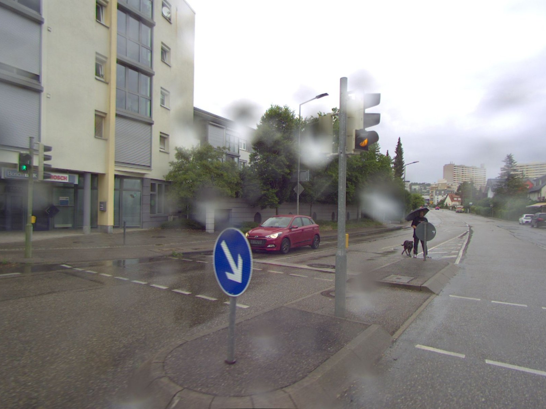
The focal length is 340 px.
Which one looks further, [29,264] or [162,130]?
[162,130]

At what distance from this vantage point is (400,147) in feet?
235

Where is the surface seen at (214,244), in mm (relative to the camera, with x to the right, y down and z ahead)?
(-557, 367, 3190)

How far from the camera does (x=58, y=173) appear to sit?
1462 centimetres

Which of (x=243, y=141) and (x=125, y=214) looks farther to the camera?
(x=243, y=141)

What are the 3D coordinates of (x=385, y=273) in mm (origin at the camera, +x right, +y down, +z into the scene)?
(2615, 1560, 7953)

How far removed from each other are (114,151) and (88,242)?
19.0 feet

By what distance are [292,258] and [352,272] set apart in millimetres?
2719

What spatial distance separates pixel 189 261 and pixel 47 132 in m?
10.1

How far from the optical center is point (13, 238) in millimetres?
13244

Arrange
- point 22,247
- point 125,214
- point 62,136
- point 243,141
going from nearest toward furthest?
1. point 22,247
2. point 62,136
3. point 125,214
4. point 243,141

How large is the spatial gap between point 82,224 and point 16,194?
323 cm

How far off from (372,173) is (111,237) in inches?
1187

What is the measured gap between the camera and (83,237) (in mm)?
14680

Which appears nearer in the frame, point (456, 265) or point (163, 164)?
point (456, 265)

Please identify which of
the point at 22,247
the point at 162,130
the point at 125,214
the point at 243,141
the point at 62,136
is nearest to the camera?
the point at 22,247

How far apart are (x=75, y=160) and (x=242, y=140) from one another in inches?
1135

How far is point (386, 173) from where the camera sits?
123 feet

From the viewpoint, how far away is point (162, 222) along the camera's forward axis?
20.1 metres

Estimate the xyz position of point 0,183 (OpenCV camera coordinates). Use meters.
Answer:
(-12.48, -0.91, 14.95)

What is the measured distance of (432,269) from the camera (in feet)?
28.1

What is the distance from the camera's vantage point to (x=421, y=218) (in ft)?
41.7

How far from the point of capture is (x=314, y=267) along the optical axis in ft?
31.1
